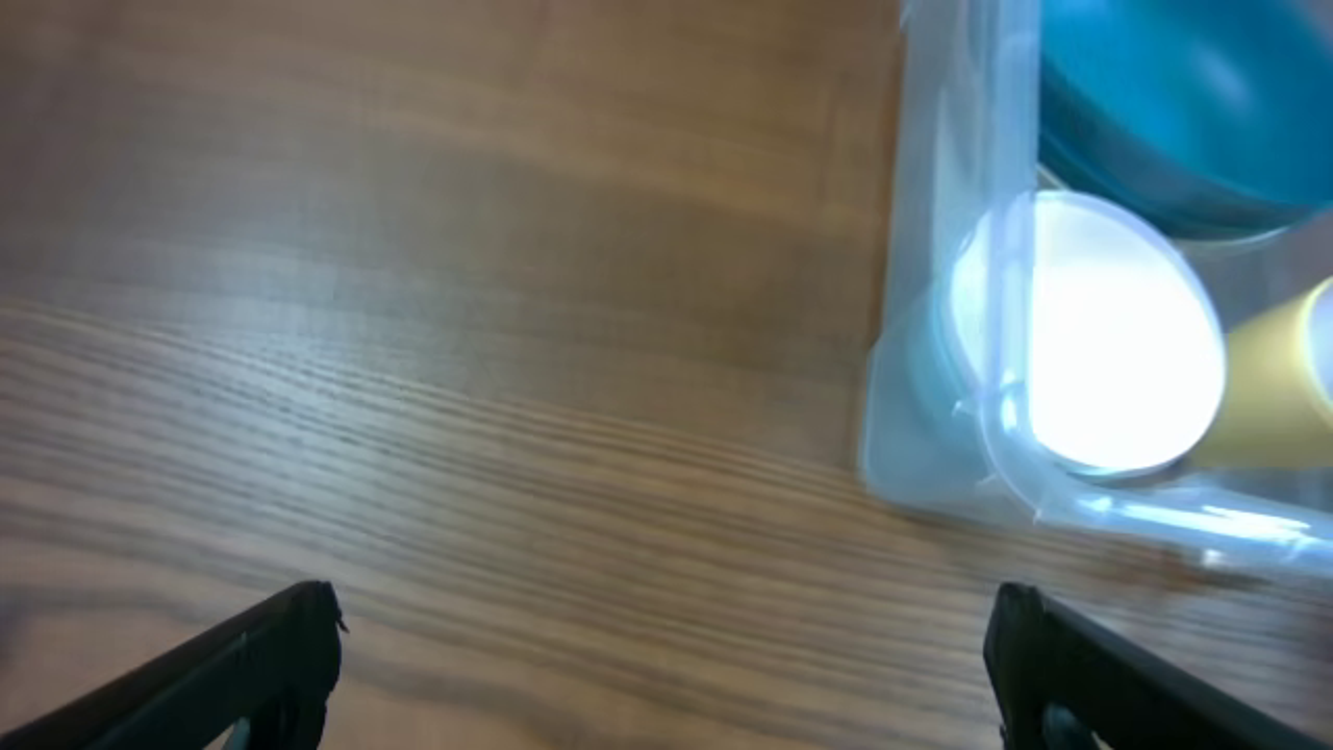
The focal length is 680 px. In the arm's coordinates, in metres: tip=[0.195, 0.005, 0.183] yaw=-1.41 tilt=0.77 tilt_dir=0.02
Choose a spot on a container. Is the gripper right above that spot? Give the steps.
Container: pixel (954, 459)
Where the gripper would land: (601, 598)
Gap right in the image ≈ 0.141 m
Gap up in the image ≈ 0.055 m
Image right, in the arm's axes = (cos(yaw), sin(yaw)) = (cos(-1.41), sin(-1.41)) = (0.160, -0.987)
Image up, in the arm's axes = (-sin(yaw), cos(yaw)) = (0.987, 0.160)
Move = gap right × image right + gap up × image up = 0.141 × (0.160, -0.987) + 0.055 × (0.987, 0.160) = (0.077, -0.130) m
Goal = tip + move = (0.195, 0.005) + (0.077, -0.130) = (0.272, -0.125) m
Length of the move = √(0.077² + (-0.130)²) = 0.151 m
Lined up (within 0.02 m)? 0.151 ≥ 0.02, so no
